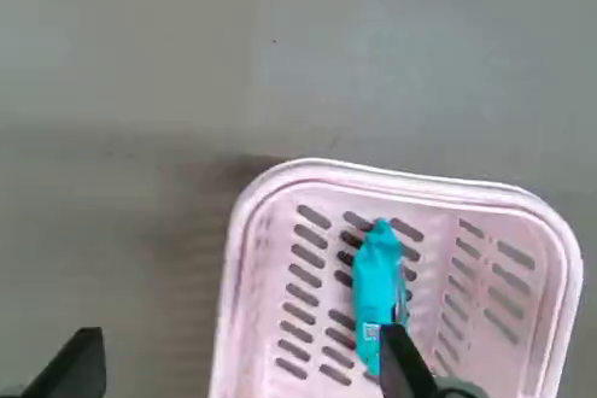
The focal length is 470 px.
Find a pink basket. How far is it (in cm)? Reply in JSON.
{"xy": [493, 264], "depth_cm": 32.6}
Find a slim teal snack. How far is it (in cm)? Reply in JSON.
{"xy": [379, 280], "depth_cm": 36.8}
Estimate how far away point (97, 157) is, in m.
0.414
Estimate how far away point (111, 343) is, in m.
0.435
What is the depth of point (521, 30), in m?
0.388
